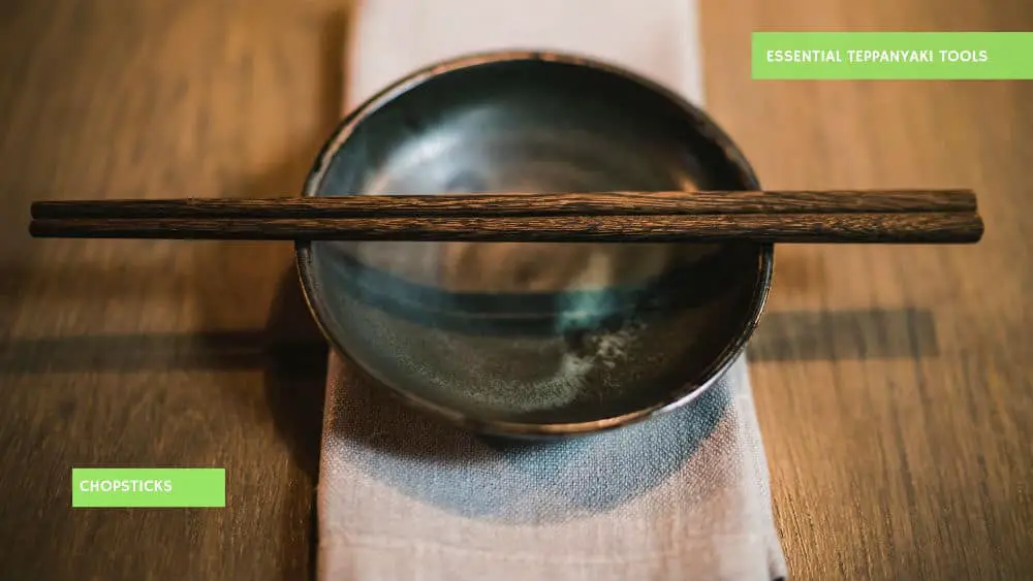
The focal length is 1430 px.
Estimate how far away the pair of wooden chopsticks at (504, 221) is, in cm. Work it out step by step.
Opposite edges: (29, 215), (978, 215)
True size ≈ 23.2 cm
Apparent size = 978 − 29 = 949 px
Distance from the camera = focal length × true size / apparent size = 1430 × 23.2 / 949 = 35.0 cm
